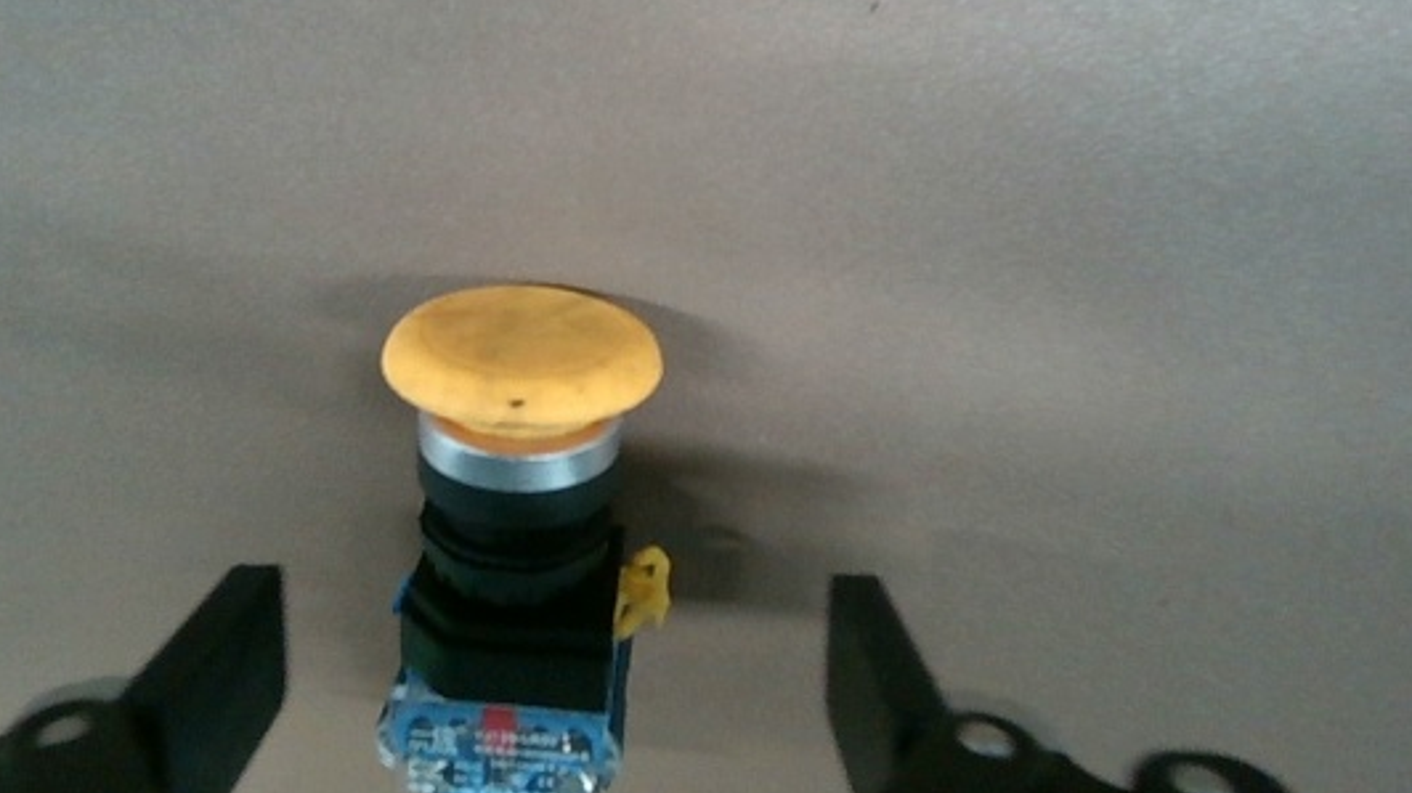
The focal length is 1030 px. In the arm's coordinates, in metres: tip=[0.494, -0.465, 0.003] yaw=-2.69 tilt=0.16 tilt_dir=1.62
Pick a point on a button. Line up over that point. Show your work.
Button: at (518, 537)
Where the gripper would land: (556, 641)
Gap right in the image: about -0.003 m
Gap up in the image: about 0.027 m
Image right, in the arm's axes = (cos(yaw), sin(yaw)) = (cos(-2.69), sin(-2.69)) = (-0.900, -0.436)
Image up, in the arm's axes = (-sin(yaw), cos(yaw)) = (0.436, -0.900)
Move = gap right * image right + gap up * image up = -0.003 * (-0.900, -0.436) + 0.027 * (0.436, -0.900) = (0.014, -0.023) m
New position = tip + move = (0.494, -0.465) + (0.014, -0.023) = (0.508, -0.488) m
Distance to move = sqrt(0.014^2 + (-0.023)^2) = 0.027 m
Lined up to begin with (within 0.02 m)? 0.027 >= 0.02, so no
